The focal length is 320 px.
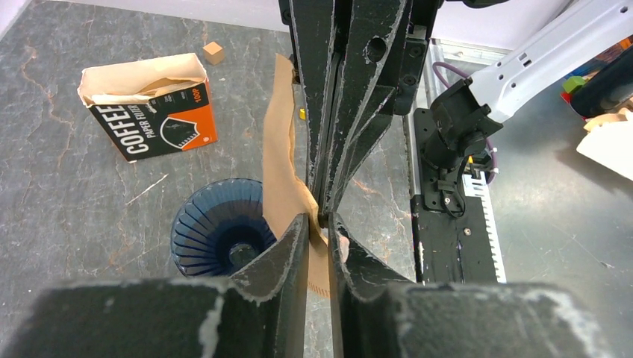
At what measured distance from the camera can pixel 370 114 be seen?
0.498 feet

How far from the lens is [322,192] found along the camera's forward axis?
0.472 ft

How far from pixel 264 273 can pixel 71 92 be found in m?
0.60

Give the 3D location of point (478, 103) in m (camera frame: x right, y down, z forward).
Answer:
(0.198, -0.097, 0.404)

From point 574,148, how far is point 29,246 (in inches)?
34.69

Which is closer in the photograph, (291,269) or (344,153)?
(291,269)

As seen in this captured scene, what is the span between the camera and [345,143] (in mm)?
138

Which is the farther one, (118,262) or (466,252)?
(466,252)

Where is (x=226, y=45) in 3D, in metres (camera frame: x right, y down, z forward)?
(-0.180, -0.256, 0.609)

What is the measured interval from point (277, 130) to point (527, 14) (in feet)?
2.36

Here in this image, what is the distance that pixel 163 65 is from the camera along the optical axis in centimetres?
40.3

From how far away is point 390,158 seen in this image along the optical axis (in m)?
0.54

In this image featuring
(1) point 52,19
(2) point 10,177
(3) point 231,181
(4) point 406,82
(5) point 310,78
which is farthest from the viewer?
(1) point 52,19

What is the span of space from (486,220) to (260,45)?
1.667ft

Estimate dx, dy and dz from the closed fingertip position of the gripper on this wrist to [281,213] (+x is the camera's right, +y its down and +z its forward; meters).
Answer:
(-0.018, -0.001, 0.016)

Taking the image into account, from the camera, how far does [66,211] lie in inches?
16.83

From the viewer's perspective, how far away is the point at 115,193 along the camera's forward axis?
44.8cm

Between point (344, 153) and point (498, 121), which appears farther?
point (498, 121)

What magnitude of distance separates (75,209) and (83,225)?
28mm

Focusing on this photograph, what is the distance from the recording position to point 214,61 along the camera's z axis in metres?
0.58

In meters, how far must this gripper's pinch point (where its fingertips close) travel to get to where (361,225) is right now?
0.34

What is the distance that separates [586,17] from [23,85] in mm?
767

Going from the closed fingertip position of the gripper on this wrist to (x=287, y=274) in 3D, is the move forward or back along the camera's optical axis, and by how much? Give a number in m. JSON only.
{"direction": "back", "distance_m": 0.069}

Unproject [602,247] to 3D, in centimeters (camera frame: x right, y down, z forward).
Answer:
(44.9, 10.8, 51.2)

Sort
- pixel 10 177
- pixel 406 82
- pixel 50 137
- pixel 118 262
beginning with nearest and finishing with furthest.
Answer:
pixel 406 82 → pixel 118 262 → pixel 10 177 → pixel 50 137

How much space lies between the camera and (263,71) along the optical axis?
1.934 ft

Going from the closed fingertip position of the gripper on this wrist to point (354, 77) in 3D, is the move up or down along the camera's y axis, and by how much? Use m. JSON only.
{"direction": "up", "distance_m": 0.060}
